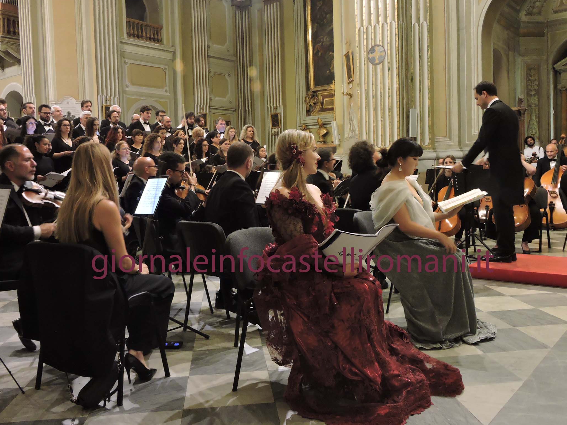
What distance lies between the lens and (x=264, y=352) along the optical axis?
3.20m

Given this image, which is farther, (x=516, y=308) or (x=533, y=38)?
(x=533, y=38)

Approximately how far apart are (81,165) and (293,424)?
62.7 inches

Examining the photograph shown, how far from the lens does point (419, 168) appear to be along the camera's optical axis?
891 cm

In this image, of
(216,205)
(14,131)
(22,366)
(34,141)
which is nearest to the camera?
(22,366)

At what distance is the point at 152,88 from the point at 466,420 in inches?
492

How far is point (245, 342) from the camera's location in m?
3.47

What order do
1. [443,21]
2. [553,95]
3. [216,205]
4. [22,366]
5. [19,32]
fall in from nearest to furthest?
[22,366] < [216,205] < [443,21] < [19,32] < [553,95]

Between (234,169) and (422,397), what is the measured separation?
201 centimetres

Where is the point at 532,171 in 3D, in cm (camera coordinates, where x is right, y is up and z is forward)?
(277, 45, 561)

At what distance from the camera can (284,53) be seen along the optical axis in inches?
585

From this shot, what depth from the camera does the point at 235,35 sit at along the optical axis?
15.3m

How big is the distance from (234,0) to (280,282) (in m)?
14.4

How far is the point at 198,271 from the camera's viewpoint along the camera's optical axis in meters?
3.39

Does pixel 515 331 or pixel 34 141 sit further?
pixel 34 141

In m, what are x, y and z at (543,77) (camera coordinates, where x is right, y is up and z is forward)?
(7.17, 3.72, 13.91)

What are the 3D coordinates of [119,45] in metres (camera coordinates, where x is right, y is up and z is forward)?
(-3.98, 4.08, 12.32)

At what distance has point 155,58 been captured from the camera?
43.7ft

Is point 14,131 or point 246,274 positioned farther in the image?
point 14,131

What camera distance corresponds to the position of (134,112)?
12753mm

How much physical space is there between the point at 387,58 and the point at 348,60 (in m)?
0.87

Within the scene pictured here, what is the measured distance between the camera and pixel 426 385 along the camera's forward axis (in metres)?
2.43

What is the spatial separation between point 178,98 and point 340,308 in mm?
12241
